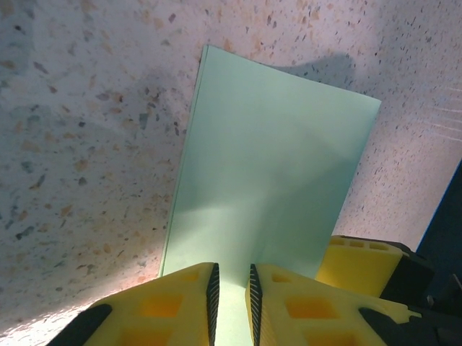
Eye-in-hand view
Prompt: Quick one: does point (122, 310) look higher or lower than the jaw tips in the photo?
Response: Lower

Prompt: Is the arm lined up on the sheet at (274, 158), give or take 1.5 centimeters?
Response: No

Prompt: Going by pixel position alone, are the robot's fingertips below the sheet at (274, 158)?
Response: Yes

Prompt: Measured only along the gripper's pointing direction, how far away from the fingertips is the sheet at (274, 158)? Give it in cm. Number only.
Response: 3.6

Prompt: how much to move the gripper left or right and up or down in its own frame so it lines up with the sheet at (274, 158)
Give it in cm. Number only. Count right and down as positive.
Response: 1.6, -2.6

